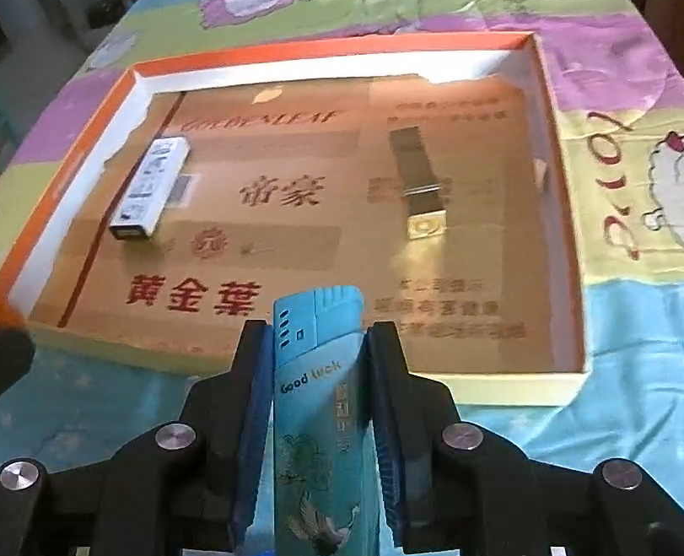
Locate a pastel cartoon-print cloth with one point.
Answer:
[654, 348]

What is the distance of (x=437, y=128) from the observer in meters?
0.294

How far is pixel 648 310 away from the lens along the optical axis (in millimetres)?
208

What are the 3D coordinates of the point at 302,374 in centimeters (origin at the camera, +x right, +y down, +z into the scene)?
(-0.9, 2.1, 11.3)

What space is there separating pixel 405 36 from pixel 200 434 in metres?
0.295

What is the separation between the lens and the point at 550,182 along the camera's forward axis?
0.816 ft

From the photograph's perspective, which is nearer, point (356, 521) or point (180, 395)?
point (356, 521)

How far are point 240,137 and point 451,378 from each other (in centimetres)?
21.5

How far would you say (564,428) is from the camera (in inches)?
7.51

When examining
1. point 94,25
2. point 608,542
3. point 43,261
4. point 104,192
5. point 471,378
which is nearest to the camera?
point 608,542

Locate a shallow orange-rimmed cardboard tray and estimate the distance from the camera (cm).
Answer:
[566, 232], 21.9 cm

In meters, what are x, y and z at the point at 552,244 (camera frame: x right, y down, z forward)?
(0.100, -0.014, 0.233)

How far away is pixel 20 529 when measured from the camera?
0.055 meters

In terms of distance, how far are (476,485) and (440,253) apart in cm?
18.4

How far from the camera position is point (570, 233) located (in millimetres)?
209

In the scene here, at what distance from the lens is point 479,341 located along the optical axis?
0.219 metres

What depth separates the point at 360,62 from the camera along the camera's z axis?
0.327 meters

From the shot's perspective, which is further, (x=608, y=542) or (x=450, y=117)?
(x=450, y=117)

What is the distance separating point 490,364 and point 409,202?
84 mm
